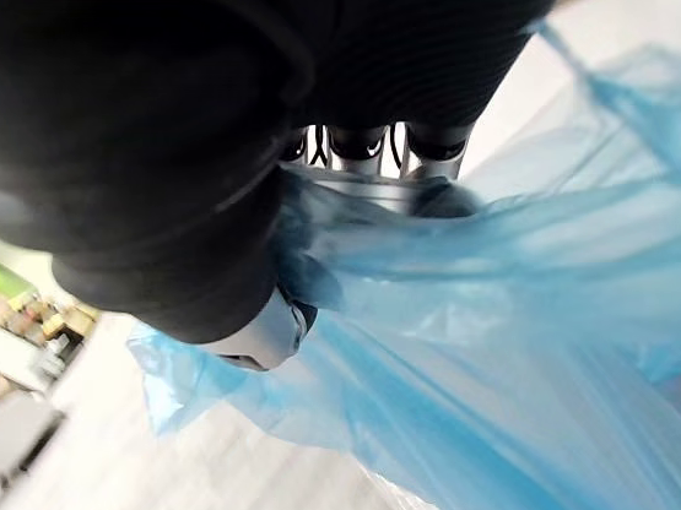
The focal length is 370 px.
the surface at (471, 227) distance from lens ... 5 inches
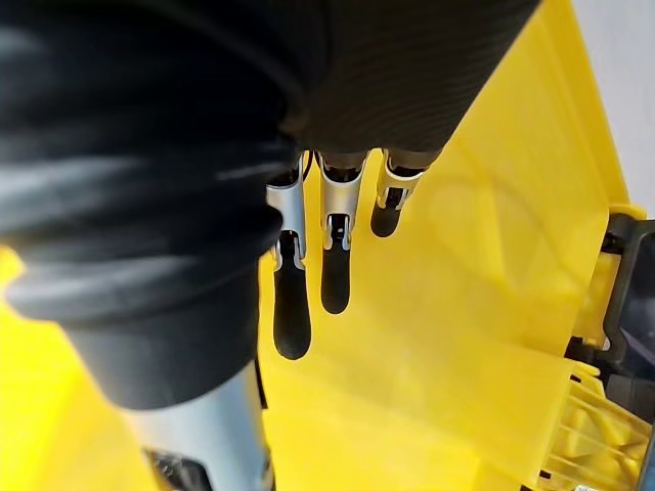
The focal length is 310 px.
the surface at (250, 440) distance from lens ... 3 inches
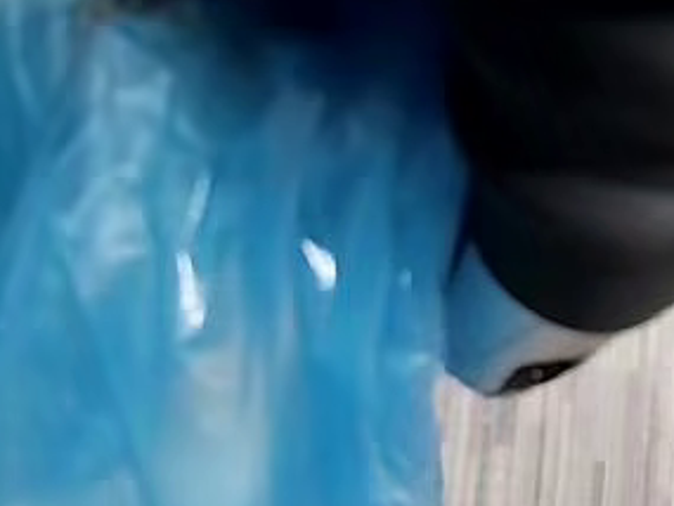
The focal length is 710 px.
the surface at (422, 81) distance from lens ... 3 inches
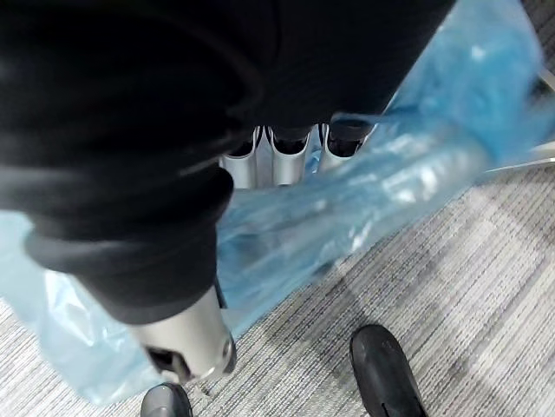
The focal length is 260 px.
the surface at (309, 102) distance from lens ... 3 inches
